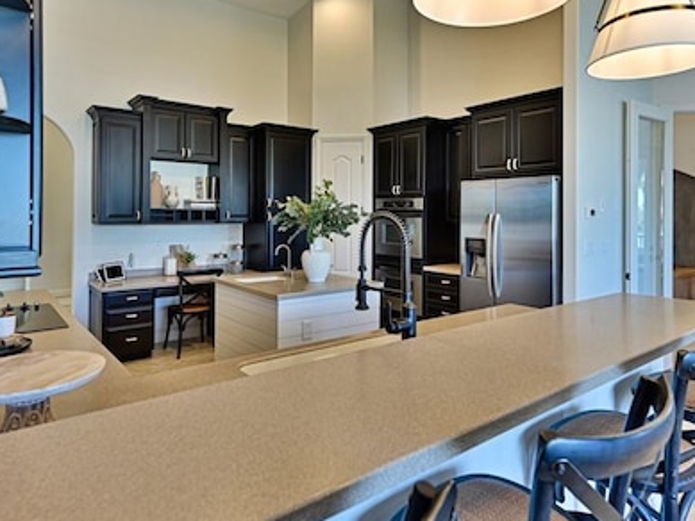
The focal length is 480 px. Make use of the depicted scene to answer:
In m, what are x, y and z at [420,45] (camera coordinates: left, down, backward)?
(-0.92, -2.71, -5.79)

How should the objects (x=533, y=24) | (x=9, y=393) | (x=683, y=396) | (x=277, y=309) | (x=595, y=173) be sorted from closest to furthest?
(x=9, y=393), (x=683, y=396), (x=277, y=309), (x=595, y=173), (x=533, y=24)

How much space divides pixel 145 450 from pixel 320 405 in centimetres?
33

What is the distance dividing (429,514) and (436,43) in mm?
5933

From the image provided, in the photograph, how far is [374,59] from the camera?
5.58 metres

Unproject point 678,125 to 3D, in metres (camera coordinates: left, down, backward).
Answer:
(-5.21, -2.15, -7.41)

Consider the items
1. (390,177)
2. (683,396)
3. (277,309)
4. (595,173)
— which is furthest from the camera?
(390,177)

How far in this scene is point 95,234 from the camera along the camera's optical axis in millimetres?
5163

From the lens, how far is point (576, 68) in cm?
361

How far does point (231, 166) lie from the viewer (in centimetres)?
568

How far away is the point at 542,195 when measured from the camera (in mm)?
3872

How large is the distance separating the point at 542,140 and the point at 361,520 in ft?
11.8

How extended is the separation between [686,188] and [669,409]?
331 inches

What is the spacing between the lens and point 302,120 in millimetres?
6156

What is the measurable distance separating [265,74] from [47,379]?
586cm

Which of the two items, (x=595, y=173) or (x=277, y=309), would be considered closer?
(x=277, y=309)

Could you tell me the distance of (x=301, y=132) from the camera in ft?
19.2

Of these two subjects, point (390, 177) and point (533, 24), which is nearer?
point (533, 24)

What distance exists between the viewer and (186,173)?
5.67m

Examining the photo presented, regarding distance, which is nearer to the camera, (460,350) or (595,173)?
(460,350)

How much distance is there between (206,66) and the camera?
19.0 ft

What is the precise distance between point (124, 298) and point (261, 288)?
216 centimetres

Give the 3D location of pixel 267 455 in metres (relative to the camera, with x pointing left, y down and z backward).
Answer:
(0.13, 0.30, -0.79)
